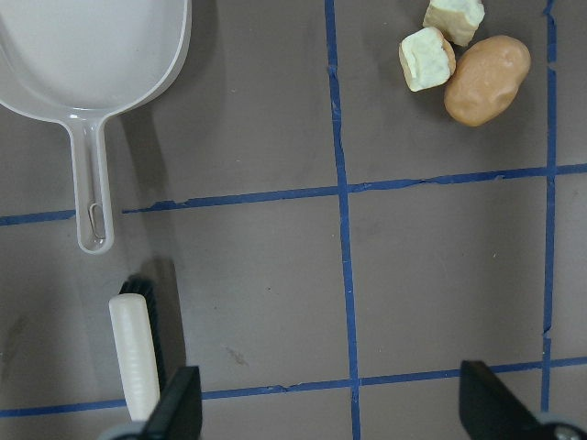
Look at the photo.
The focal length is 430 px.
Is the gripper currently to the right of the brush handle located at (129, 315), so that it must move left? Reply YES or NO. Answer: YES
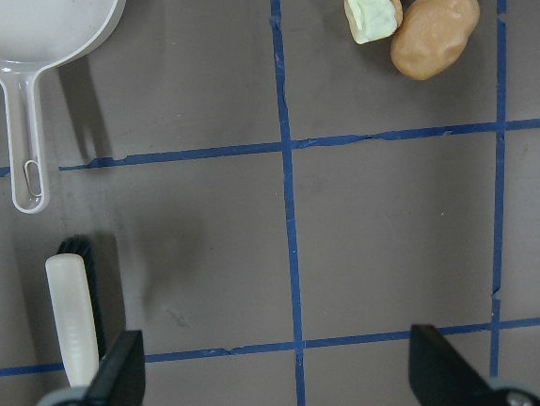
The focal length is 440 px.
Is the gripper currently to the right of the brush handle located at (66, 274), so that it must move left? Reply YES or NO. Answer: YES
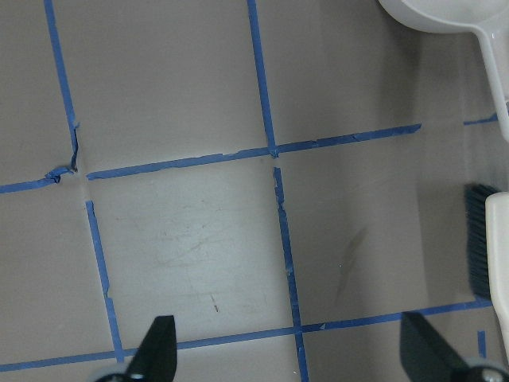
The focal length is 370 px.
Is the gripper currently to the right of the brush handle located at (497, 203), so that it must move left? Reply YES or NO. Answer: NO
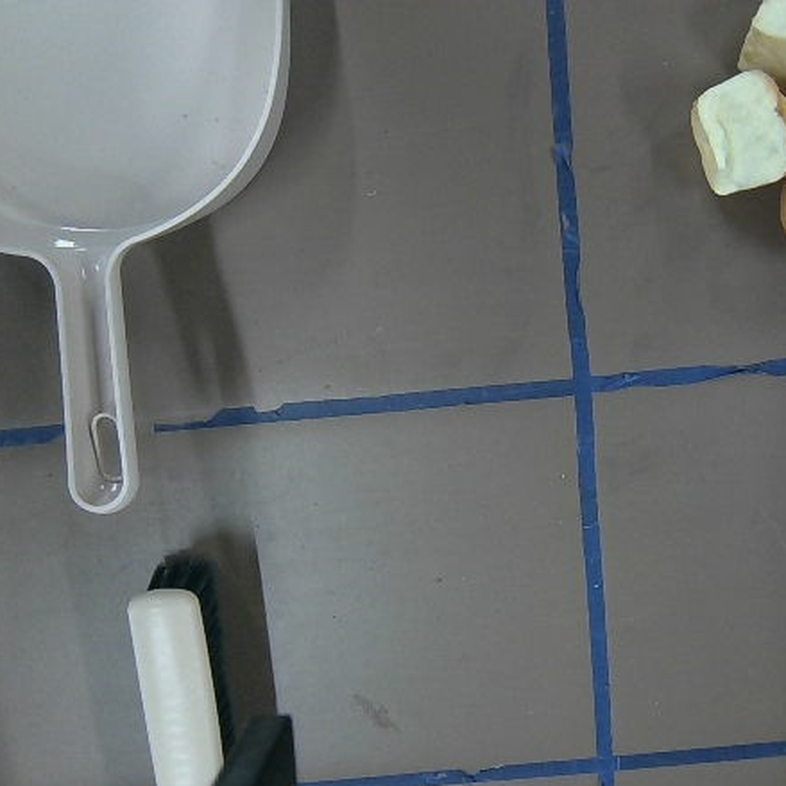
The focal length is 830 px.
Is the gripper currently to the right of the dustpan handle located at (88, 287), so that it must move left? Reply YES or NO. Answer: YES
